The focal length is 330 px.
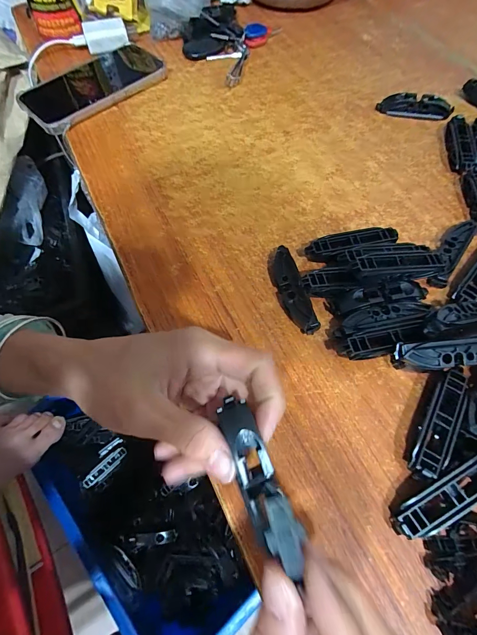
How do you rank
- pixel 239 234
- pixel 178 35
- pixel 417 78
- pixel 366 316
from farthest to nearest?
pixel 178 35 → pixel 417 78 → pixel 239 234 → pixel 366 316

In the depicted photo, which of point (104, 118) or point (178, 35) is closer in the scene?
point (104, 118)

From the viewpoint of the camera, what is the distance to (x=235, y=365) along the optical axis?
0.16 m

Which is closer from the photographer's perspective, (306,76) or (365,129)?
(365,129)

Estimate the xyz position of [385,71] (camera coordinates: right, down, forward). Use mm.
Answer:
(185, -309, 413)

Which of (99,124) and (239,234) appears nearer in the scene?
(239,234)

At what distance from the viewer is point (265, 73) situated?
41.5 cm

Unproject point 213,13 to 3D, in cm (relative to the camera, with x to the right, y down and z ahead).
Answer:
(-3.4, -41.2, 44.5)

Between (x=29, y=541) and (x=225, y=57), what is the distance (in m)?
0.69

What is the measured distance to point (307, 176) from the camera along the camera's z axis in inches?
13.23

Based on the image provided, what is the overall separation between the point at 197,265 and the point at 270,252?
2.60 inches

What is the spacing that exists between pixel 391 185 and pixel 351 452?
0.26 meters

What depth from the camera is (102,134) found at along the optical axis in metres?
0.37

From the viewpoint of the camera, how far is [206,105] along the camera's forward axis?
389 mm

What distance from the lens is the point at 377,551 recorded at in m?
0.20

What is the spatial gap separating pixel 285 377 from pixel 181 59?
0.44 meters

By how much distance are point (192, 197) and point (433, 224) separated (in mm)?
230

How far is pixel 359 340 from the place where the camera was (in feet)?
0.77

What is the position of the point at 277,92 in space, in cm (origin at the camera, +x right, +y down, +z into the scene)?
(4.7, -27.4, 39.9)

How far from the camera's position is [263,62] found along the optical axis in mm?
428

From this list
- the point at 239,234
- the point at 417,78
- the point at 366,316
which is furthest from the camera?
the point at 417,78

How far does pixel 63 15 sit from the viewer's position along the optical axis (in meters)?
0.41

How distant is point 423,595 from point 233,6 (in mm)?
691
